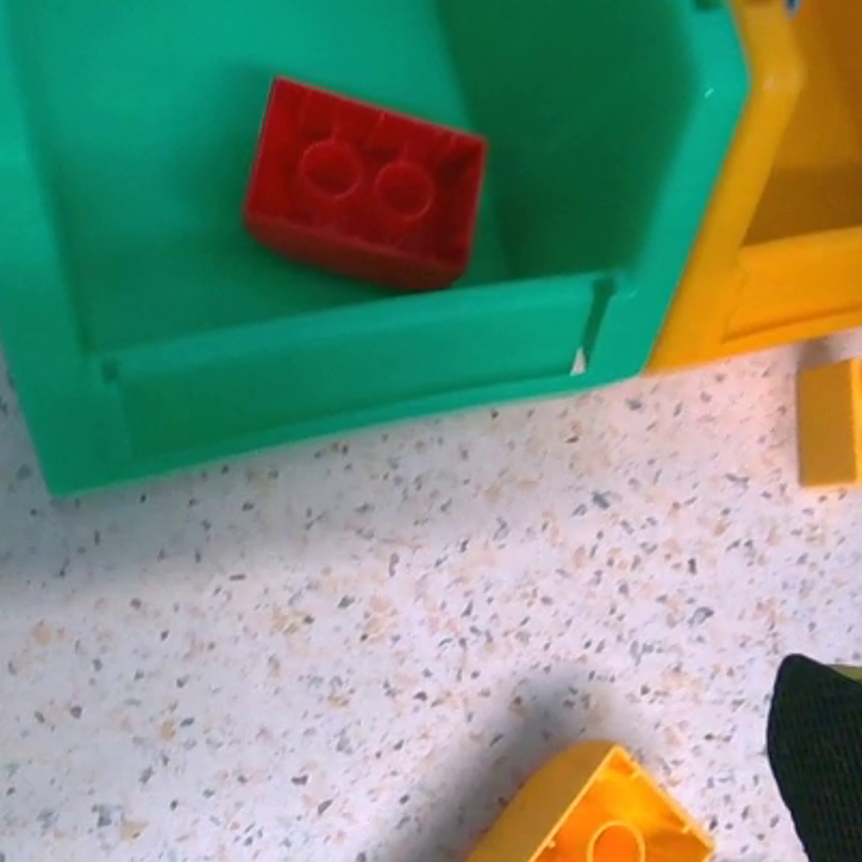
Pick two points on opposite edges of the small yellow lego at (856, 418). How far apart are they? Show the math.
True size ≈ 3.1 cm
Opposite edges: (856, 360), (856, 484)
Size in pixels = 484 - 360 = 124 px
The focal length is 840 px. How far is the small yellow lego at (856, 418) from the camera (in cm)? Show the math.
Distance = focal length · true size / size in pixels = 840 · 3.1 / 124 = 21.0 cm
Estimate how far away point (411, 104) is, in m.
0.205
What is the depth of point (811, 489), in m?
0.218
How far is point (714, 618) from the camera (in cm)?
20.6
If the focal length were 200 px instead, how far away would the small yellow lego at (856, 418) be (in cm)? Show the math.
Distance = focal length · true size / size in pixels = 200 · 3.1 / 124 = 5.0 cm
